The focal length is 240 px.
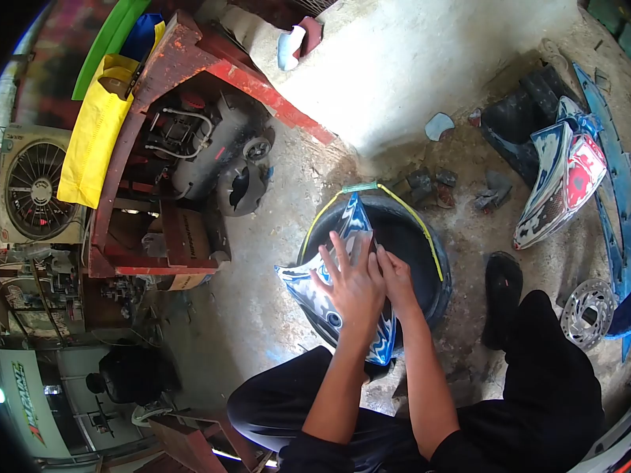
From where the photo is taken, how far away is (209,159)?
2.866 feet

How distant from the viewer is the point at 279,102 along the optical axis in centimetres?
54.1

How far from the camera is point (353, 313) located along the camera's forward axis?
0.35 m

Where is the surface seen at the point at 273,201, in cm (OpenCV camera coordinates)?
(-16.7, -14.0, 95.9)

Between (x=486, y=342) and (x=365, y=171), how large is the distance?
635mm

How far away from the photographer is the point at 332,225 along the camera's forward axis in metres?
0.52

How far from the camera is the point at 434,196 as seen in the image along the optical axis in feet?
2.02

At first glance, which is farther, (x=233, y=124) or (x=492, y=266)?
(x=233, y=124)

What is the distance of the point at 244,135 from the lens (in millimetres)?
865

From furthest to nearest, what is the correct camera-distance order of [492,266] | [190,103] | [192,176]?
[192,176] > [190,103] > [492,266]

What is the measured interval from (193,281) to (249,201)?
481mm

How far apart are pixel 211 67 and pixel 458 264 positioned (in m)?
0.76

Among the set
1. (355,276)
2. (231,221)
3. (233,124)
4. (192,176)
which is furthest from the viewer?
(231,221)

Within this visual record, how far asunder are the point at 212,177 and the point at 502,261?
1.08 metres

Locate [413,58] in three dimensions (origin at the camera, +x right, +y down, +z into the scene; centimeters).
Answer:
(19.1, -37.1, 37.1)

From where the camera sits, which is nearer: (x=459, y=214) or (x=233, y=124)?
(x=459, y=214)

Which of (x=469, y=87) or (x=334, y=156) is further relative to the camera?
(x=334, y=156)

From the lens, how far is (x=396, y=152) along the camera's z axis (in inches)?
26.42

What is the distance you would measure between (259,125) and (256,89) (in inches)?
18.36

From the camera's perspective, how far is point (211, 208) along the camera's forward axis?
1.20 metres

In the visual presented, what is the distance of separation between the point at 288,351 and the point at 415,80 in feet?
3.27

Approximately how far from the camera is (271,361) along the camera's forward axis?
953mm

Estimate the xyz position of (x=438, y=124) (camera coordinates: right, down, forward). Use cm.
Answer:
(34.9, -32.9, 58.1)
